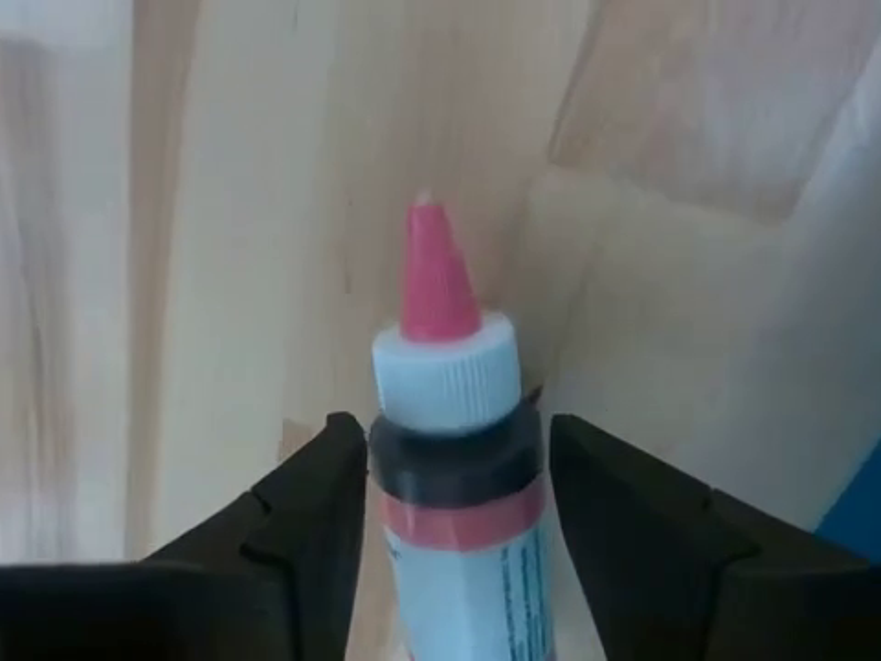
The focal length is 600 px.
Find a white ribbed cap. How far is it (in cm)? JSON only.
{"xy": [446, 382], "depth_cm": 9.9}
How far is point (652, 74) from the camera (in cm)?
10.6
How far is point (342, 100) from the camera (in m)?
0.12
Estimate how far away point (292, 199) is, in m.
0.13
